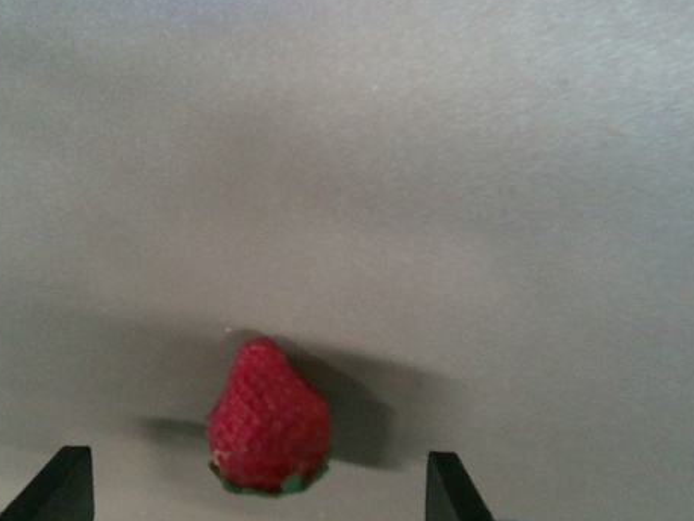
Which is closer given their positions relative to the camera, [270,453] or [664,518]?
[270,453]

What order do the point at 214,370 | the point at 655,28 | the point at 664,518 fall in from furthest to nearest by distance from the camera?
the point at 664,518 > the point at 214,370 > the point at 655,28

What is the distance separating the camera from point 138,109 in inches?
5.03

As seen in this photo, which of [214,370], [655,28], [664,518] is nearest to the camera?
[655,28]

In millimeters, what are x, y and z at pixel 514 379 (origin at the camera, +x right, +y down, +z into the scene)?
(43, 31, 156)

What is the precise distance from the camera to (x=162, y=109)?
12.8cm

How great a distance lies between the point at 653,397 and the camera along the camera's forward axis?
160mm

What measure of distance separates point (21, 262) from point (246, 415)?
0.222 ft

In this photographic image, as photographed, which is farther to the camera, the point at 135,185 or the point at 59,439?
the point at 59,439

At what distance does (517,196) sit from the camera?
0.139 metres

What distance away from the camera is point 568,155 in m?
0.135

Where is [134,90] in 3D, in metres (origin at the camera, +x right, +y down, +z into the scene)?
(-0.047, -0.038, 0.126)

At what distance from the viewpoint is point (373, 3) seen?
0.401ft

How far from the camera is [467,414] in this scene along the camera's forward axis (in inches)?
6.30

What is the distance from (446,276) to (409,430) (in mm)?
46

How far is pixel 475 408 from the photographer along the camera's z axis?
0.159m

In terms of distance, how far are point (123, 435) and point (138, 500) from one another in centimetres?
2.3

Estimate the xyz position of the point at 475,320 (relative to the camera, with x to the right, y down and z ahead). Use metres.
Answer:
(0.032, 0.015, 0.150)

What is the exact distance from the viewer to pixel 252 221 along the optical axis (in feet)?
0.454

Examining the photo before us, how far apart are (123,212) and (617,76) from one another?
4.50 inches

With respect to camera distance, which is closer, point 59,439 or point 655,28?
point 655,28

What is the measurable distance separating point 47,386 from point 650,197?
0.159 metres

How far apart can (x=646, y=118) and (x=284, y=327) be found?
3.76 inches
